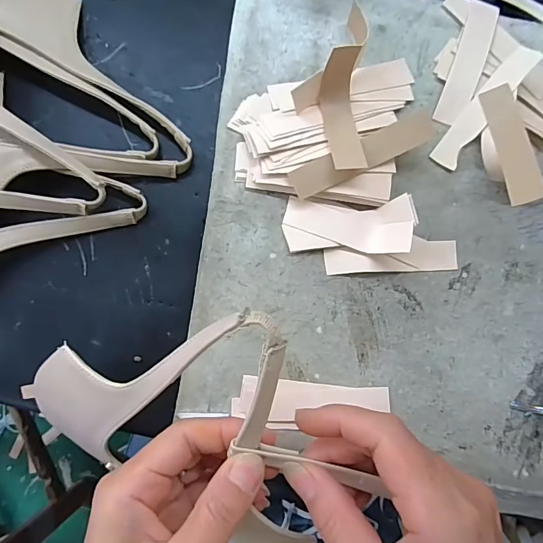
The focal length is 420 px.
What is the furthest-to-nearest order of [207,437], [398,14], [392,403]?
[398,14] → [392,403] → [207,437]

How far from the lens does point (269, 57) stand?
26.8cm

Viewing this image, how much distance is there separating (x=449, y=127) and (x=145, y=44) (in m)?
0.208

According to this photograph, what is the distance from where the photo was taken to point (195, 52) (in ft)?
0.974

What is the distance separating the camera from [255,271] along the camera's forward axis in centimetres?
25.3

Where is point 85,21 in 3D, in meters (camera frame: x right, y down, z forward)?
(-0.123, -0.165, 0.291)

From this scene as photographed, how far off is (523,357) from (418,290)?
0.079 meters

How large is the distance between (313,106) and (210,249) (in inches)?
4.14

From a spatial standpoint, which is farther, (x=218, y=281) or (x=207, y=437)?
(x=218, y=281)

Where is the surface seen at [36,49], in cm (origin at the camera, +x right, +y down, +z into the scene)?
(-14.3, -13.5, 26.7)

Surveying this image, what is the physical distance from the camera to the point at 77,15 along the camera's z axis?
0.287 m

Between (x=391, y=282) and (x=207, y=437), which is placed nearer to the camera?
(x=207, y=437)

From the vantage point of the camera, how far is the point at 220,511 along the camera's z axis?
164mm

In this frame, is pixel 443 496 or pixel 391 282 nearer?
pixel 443 496

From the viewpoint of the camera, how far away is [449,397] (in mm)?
252

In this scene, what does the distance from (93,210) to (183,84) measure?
0.106m

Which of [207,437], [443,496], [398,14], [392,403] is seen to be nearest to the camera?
[443,496]

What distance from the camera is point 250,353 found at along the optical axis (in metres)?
0.247

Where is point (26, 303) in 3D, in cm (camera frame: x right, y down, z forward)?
(-15.3, 2.0, 26.3)

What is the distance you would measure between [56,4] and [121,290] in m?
0.182

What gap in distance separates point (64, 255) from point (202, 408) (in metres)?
0.132

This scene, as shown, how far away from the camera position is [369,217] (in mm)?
255

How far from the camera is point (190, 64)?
0.970 feet
